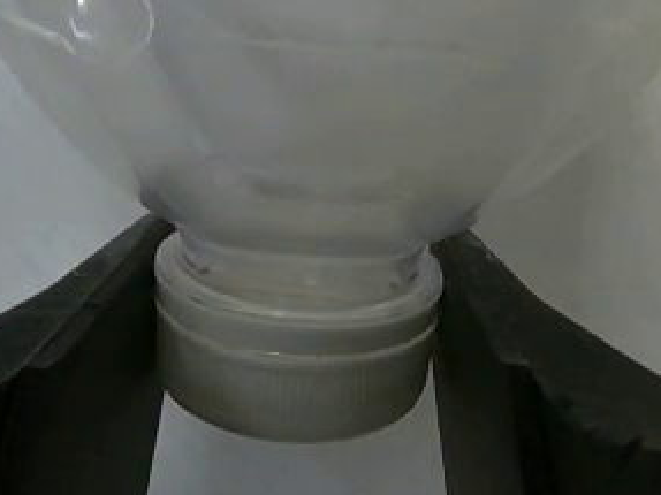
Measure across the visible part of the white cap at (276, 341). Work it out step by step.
Actual size ≈ 3.7 cm
Opposite edges: (159, 333), (430, 353)
Apparent size = √((430 - 159)² + (353 - 333)²) = 272 px
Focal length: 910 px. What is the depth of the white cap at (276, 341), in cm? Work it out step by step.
Depth = focal length · actual size / apparent size = 910 · 3.7 / 272 = 12.4 cm
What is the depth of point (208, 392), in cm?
11.9
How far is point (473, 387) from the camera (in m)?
0.10
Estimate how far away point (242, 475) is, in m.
0.18
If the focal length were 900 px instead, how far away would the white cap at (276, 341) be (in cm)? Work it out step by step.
Depth = focal length · actual size / apparent size = 900 · 3.7 / 272 = 12.2 cm
